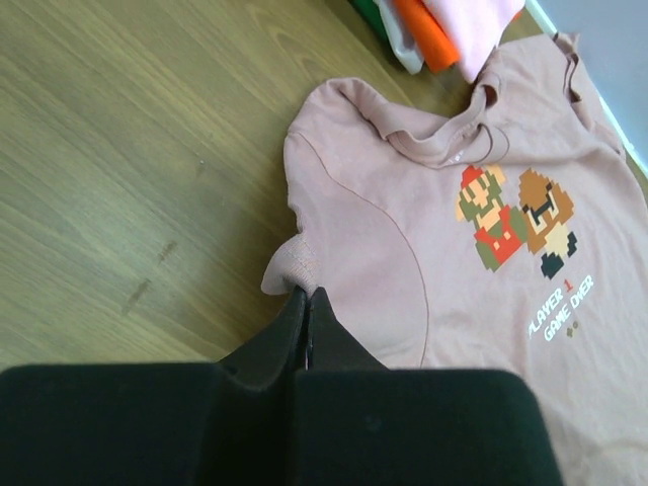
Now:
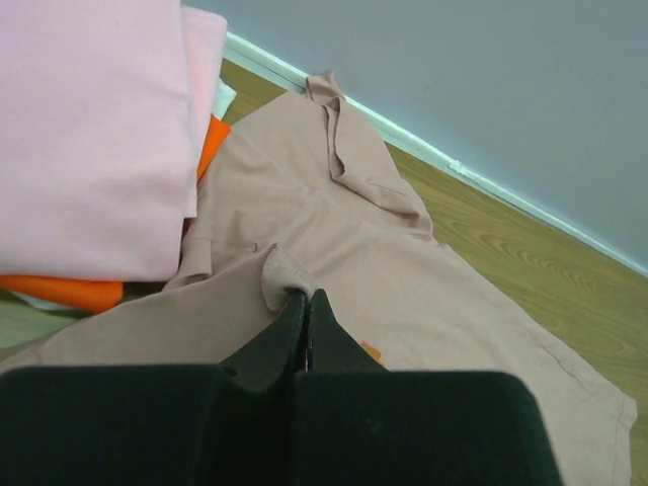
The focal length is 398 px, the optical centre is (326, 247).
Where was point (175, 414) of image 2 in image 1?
on the gripper
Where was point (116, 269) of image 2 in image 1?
[464, 42]
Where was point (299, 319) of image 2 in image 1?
on the gripper
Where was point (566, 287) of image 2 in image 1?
out of view
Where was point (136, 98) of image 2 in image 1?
out of view
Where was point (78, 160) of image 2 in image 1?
out of view
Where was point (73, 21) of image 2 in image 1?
out of view
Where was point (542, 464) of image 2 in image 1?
on the gripper
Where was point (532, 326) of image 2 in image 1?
out of view
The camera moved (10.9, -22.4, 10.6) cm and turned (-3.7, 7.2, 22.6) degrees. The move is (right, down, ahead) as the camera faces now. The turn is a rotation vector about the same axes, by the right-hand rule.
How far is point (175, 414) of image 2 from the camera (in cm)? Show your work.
Same point in image 1: it moves with the camera, so can't triangulate
Depth ≈ 3.1 cm
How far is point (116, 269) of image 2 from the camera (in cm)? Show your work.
Same point in image 1: (464, 42)
Lens distortion: small
Corrected for the turn = (464, 42) rotated by (3.7, -7.2, -22.6) degrees = (321, -15)
Parallax in y = -15 − 269 = -284 px
Pixels from centre = -15 − 247 = -262 px
Depth = (focal length × move down − pixels from centre × move ahead) / parallax = (398 × (-22.4) − (-262) × 10.6) / (-284) = (-8915.2 − (-2777.2)) / (-284) = -6138 / (-284) = 21.6 cm
